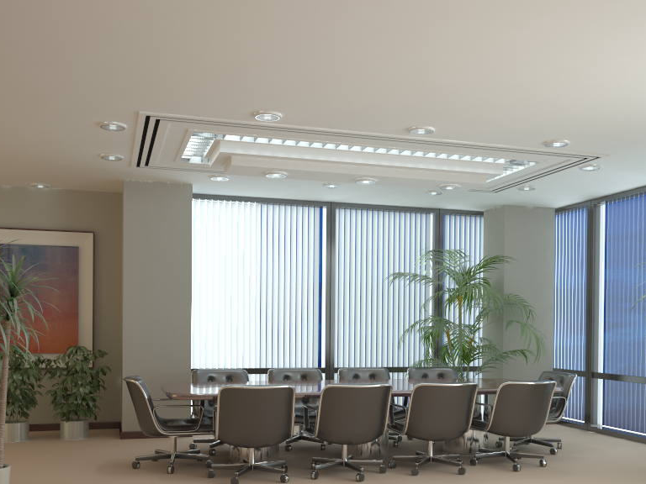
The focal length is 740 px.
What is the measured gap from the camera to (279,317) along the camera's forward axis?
32.8ft

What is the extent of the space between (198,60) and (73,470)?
3.98 m

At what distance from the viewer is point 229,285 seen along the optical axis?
32.3ft

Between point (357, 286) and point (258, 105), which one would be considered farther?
point (357, 286)

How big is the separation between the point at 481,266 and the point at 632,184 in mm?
2063

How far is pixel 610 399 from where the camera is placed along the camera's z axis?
366 inches

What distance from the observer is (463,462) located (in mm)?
7159

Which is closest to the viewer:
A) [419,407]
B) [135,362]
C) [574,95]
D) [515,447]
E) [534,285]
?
[574,95]

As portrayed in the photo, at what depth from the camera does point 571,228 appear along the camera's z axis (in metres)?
10.4

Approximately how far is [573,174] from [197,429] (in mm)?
4857

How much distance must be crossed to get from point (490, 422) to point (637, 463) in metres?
1.68

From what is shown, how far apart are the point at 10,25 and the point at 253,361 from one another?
243 inches

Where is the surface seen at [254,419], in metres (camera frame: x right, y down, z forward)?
(-0.57, 1.48, 6.08)

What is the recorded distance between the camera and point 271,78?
525 cm

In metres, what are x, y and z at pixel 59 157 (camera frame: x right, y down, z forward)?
(-2.68, -0.84, 7.78)

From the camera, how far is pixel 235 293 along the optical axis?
9.87 m

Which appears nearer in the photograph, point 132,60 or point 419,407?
point 132,60

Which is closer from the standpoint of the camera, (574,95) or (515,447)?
(574,95)

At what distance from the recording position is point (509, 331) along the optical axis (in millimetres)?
10090

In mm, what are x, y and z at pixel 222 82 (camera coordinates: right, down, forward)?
(-697, -1096, 5357)

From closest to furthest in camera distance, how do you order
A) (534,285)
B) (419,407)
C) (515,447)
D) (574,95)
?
(574,95) < (419,407) < (515,447) < (534,285)

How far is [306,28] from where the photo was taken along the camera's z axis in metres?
4.40

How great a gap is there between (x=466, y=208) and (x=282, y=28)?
6718 mm
